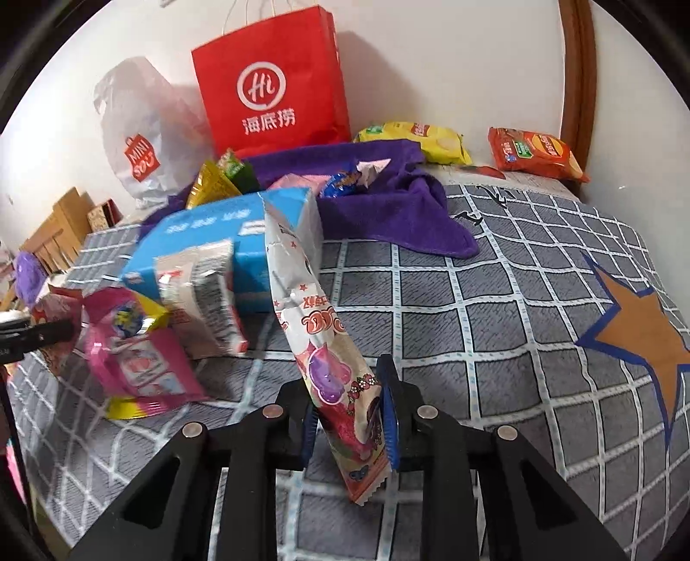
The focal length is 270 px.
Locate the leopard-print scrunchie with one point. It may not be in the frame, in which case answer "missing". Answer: missing
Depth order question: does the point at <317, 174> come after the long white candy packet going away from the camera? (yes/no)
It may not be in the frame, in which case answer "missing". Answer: yes
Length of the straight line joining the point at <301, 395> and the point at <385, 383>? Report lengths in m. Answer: approx. 0.031 m
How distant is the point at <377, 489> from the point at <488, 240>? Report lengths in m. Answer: approx. 0.202 m
